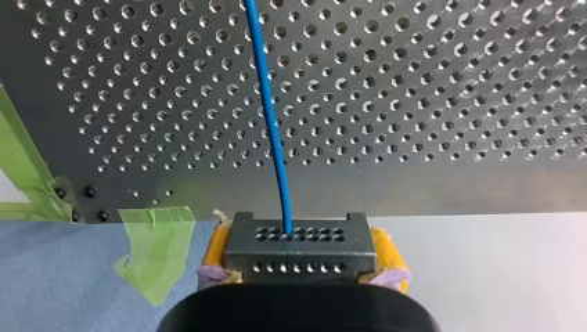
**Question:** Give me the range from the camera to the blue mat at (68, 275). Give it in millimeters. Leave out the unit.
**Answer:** 506

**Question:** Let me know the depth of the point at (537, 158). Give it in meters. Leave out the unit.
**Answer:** 0.336

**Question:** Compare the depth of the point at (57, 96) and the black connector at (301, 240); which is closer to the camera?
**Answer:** black connector at (301, 240)

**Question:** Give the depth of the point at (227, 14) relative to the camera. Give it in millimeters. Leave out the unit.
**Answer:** 276

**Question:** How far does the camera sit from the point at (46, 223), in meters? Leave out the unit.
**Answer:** 0.471

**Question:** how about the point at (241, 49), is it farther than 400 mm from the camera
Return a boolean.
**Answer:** False

